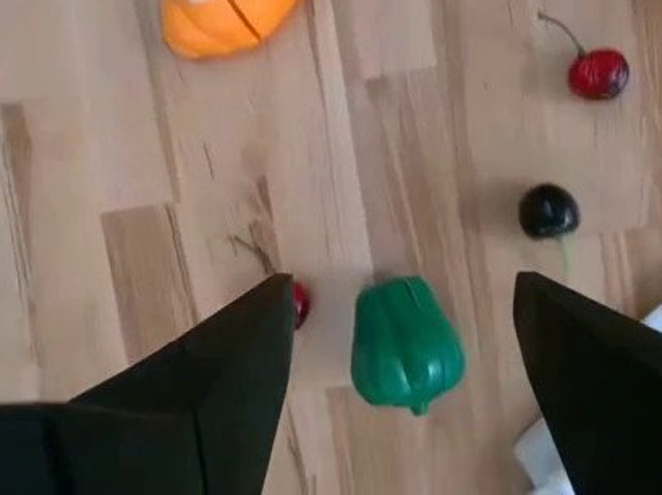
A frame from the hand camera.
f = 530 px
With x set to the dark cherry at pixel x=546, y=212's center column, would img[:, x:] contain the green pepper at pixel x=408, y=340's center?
no
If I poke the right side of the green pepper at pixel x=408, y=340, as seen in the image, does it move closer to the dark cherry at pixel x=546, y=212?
no
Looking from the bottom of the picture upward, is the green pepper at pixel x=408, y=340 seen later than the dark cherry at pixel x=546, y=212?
no
